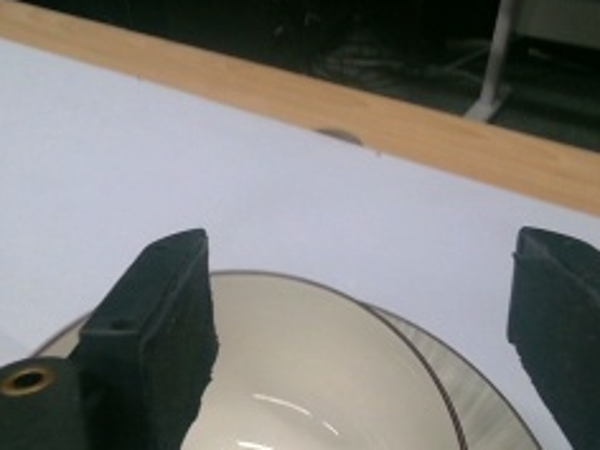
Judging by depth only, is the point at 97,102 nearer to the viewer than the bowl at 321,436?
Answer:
nope
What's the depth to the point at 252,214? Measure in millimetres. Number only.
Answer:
300
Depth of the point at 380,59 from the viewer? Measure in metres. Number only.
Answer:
1.967
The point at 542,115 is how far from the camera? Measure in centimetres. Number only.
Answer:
168.1
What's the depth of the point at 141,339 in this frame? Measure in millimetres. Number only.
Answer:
66
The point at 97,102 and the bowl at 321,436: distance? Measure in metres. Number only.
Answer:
0.309
